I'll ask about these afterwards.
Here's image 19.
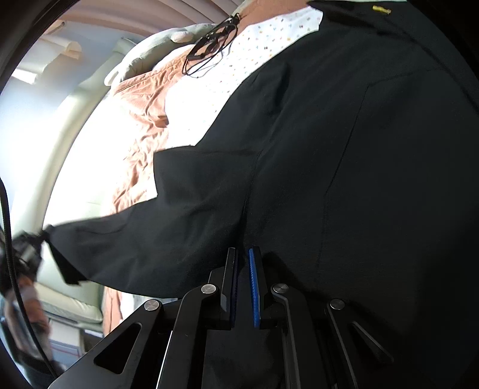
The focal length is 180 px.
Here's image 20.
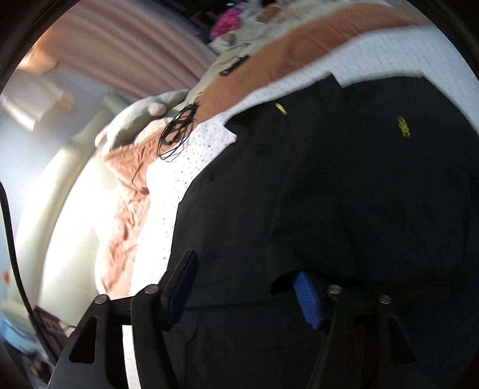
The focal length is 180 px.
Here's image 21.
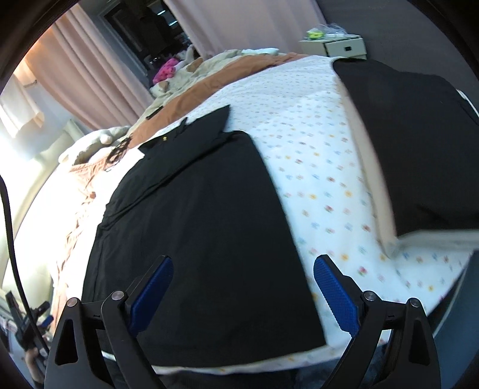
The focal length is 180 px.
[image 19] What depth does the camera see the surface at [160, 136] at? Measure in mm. roughly 521mm
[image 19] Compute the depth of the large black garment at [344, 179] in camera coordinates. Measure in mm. roughly 102mm
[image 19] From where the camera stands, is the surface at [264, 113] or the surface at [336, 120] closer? the surface at [336, 120]
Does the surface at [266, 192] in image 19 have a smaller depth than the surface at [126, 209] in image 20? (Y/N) Y
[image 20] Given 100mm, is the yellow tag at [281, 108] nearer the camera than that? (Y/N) N
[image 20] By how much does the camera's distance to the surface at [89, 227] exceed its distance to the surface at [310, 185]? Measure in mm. roughly 581mm
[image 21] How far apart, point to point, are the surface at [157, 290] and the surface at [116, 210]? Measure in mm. roughly 524mm
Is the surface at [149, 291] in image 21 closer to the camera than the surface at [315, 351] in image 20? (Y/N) Y
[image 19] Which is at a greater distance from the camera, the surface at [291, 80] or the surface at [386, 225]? the surface at [291, 80]
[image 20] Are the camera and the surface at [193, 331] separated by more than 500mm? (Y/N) N
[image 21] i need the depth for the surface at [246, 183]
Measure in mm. roughly 260mm
